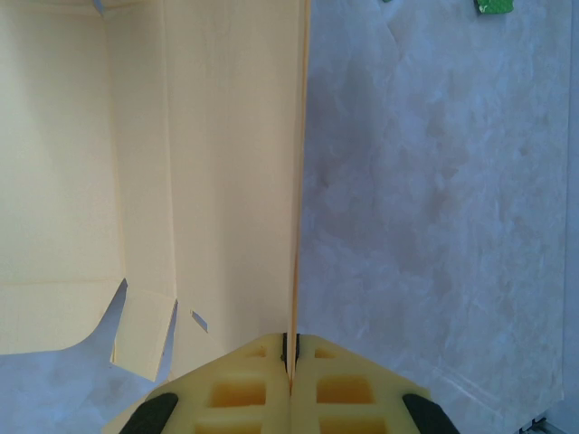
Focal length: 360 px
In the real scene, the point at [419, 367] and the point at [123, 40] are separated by 15.0 inches, point to point.
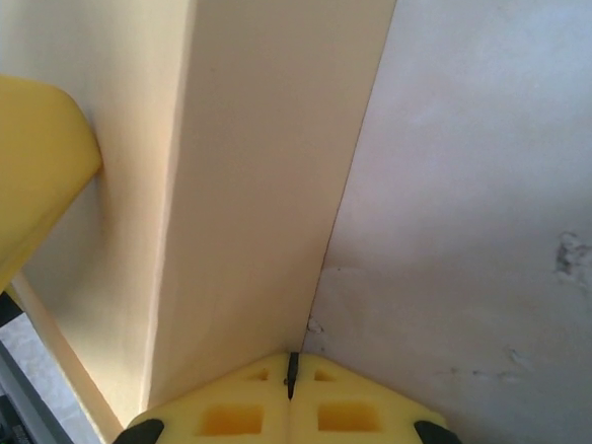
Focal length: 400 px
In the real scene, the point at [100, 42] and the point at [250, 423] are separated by 3.0 inches, point to point.
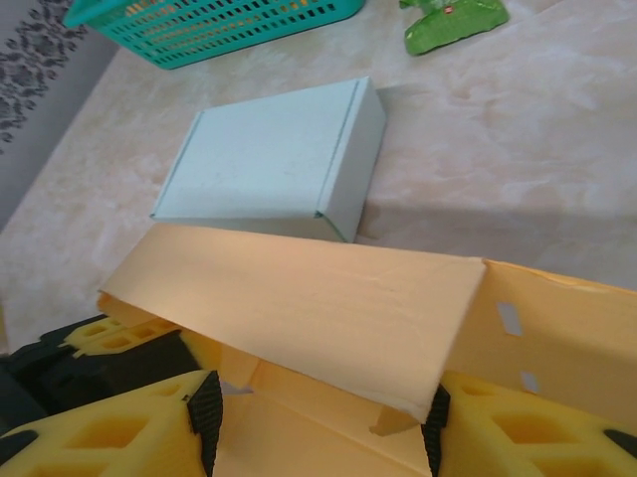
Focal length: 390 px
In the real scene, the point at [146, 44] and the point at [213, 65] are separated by 3.0 inches, point to point.
